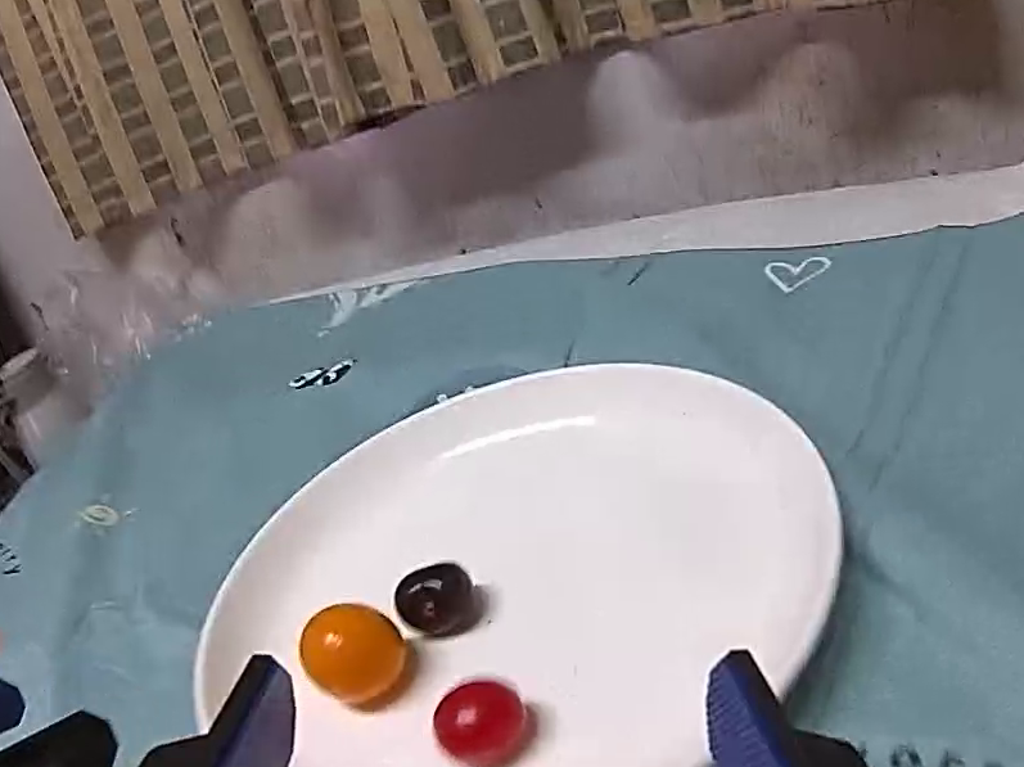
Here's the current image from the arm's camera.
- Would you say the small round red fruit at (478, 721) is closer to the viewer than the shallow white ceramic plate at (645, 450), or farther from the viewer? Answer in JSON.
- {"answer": "closer"}
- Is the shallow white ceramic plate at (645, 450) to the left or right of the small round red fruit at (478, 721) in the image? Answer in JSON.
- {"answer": "right"}
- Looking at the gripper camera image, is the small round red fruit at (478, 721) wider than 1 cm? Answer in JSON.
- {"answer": true}
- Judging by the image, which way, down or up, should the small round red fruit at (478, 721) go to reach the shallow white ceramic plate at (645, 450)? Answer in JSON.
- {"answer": "up"}
